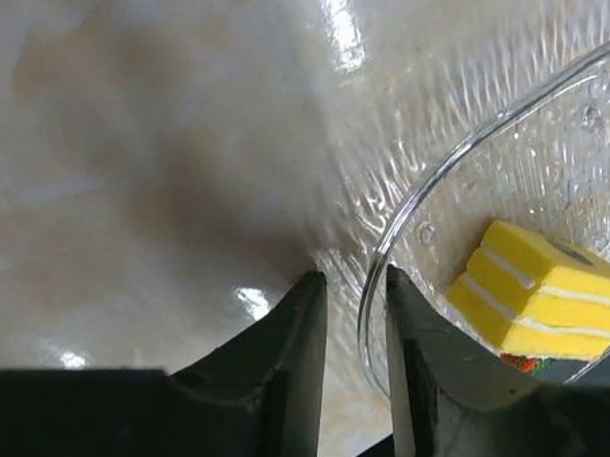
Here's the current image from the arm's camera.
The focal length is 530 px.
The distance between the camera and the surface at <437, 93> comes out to 0.133 m.
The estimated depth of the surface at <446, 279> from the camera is 0.174 m.
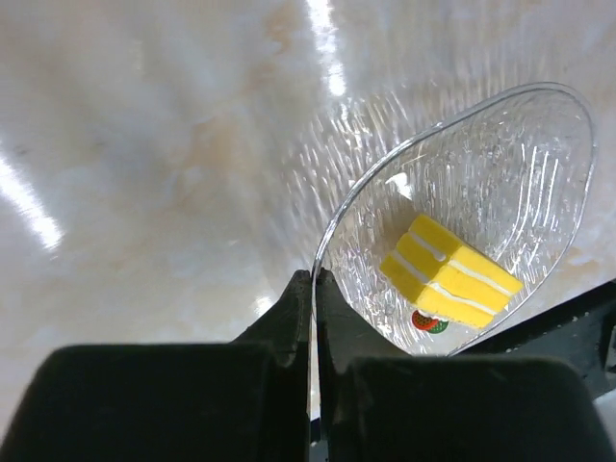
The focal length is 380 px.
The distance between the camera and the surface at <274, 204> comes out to 0.156 m.
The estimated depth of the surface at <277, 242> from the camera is 0.165 m.
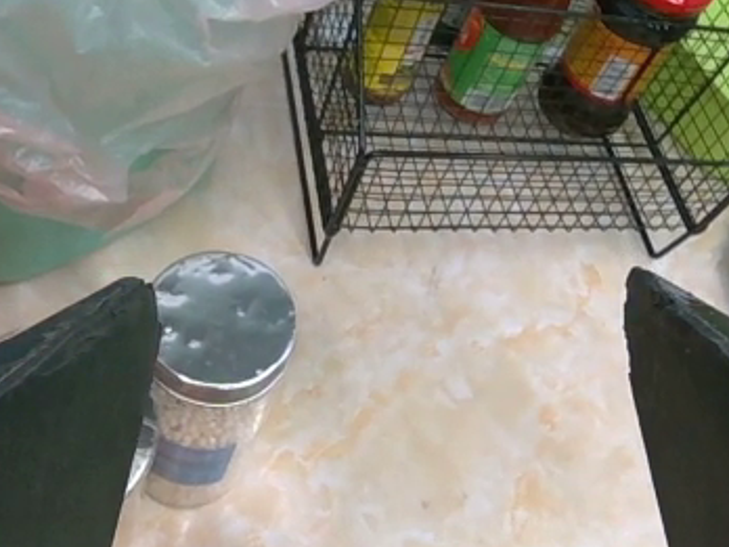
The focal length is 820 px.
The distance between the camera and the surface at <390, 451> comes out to 0.455 m.
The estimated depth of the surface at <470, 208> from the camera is 0.549 m.
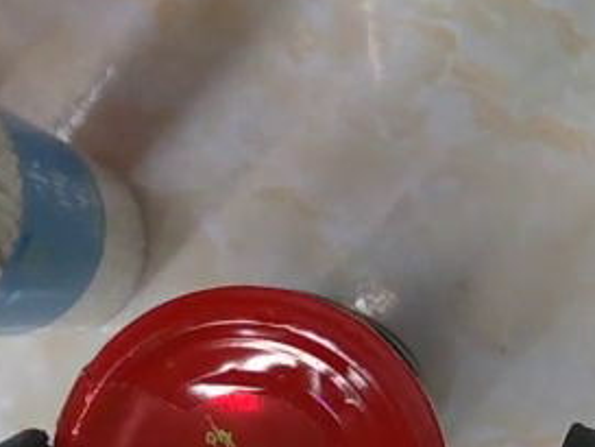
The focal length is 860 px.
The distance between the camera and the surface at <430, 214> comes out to 0.269 m.
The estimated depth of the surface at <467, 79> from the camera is 0.273 m.
